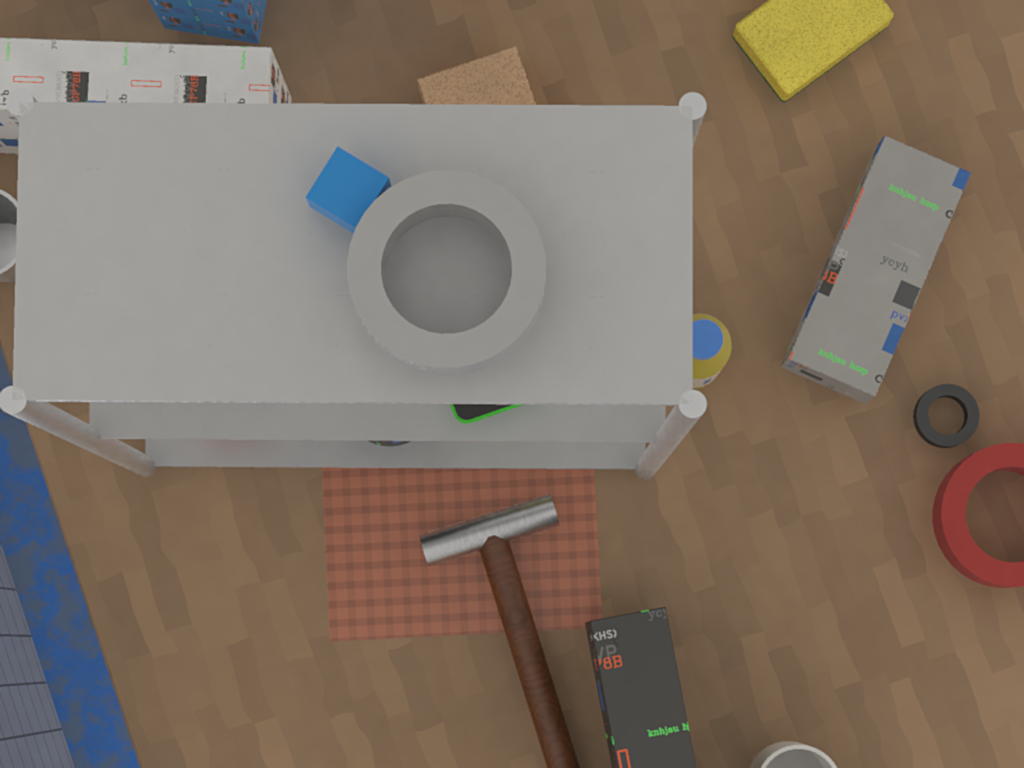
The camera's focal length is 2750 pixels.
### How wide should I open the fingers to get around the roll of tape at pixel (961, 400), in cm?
5 cm.

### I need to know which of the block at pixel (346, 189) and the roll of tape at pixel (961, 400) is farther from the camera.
The roll of tape.

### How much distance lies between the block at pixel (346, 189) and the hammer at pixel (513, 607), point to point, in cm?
66 cm.

